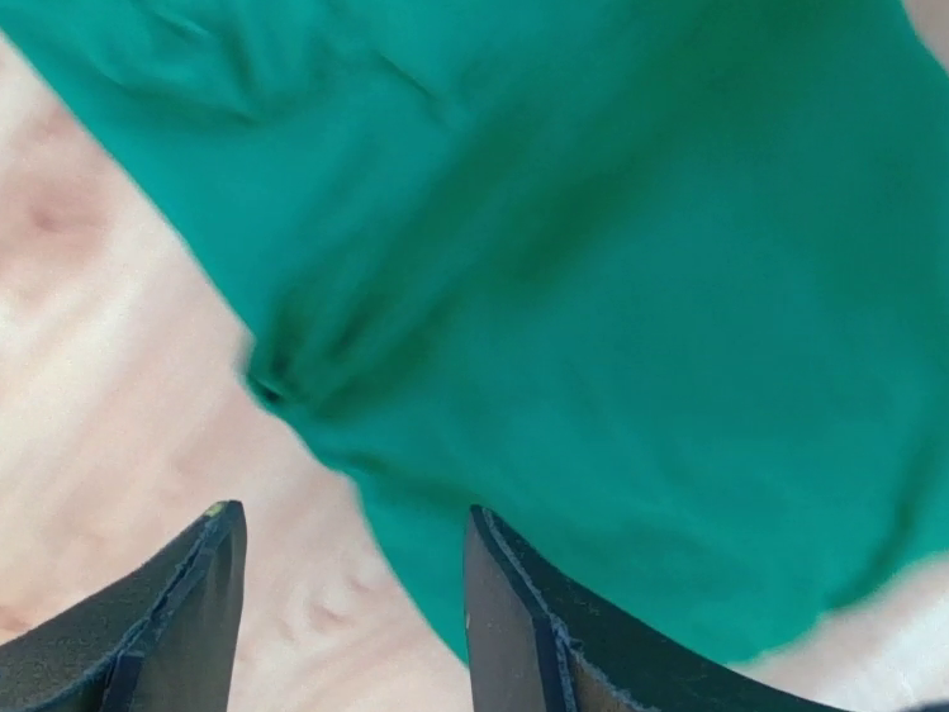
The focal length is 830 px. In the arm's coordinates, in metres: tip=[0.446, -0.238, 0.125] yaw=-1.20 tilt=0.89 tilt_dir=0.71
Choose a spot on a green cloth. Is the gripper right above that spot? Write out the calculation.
Green cloth: at (677, 300)
Where the gripper would land: (486, 484)
Gap right in the picture ≈ 0.050 m
Gap up in the picture ≈ 0.052 m
Picture right, in the arm's axes = (cos(yaw), sin(yaw)) = (cos(-1.20), sin(-1.20)) = (0.362, -0.932)
Picture up, in the arm's axes = (-sin(yaw), cos(yaw)) = (0.932, 0.362)
Move = gap right × picture right + gap up × picture up = 0.050 × (0.362, -0.932) + 0.052 × (0.932, 0.362) = (0.067, -0.028) m
New position = tip + move = (0.446, -0.238) + (0.067, -0.028) = (0.513, -0.266) m
Distance to move = √(0.067² + (-0.028)²) = 0.073 m
Lined up (within 0.02 m)? 0.073 ≥ 0.02, so no
